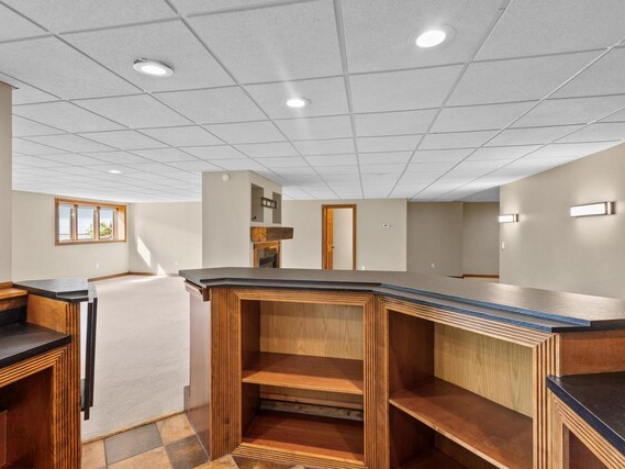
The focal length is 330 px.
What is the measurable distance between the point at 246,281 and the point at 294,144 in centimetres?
190

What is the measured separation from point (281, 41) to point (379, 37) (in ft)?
1.50

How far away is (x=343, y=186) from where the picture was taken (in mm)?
6401

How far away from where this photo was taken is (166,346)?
412cm

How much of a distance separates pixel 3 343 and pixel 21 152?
3.11 meters

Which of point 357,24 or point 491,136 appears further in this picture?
point 491,136

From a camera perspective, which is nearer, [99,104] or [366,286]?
[366,286]

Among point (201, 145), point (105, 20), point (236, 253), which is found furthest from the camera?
point (236, 253)

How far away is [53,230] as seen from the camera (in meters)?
7.75

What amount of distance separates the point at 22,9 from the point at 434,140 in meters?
3.06

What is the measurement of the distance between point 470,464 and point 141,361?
3.36 meters

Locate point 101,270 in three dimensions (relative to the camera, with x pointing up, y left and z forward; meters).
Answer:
(-1.03, 5.99, 9.08)

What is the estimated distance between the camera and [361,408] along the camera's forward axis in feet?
7.13

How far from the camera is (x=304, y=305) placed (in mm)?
2169

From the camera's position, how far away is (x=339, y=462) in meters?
1.87

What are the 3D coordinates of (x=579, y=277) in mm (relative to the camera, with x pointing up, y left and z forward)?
(-519, -3229, 4089)

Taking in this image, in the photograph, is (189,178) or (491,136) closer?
(491,136)

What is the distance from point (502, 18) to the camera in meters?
1.41

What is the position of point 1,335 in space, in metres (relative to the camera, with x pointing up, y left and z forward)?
(-0.49, 1.52, 1.55)

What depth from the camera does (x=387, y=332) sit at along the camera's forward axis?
173 cm

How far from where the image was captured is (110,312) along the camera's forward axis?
5.70 metres

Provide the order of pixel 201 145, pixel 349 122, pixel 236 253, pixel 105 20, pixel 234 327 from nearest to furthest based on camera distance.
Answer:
pixel 105 20 < pixel 234 327 < pixel 349 122 < pixel 201 145 < pixel 236 253

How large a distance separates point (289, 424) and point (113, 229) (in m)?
9.75
